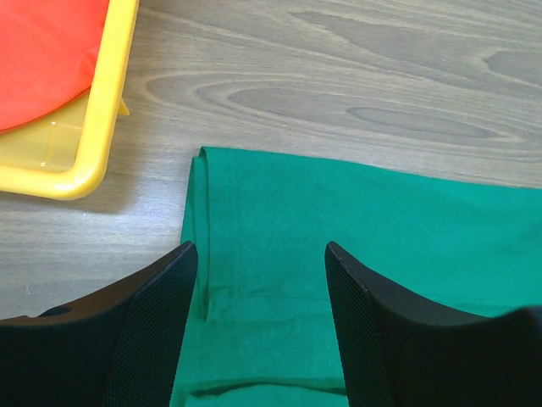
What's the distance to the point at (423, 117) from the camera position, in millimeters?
Somewhere near 285 mm.
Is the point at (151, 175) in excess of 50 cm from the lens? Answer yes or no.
No
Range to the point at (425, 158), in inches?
About 11.1 in.
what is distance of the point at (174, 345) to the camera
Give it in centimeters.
11.5 cm from the camera.
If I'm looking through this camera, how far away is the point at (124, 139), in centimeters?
Roughly 22.2 cm.
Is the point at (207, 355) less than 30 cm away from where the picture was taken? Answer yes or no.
Yes
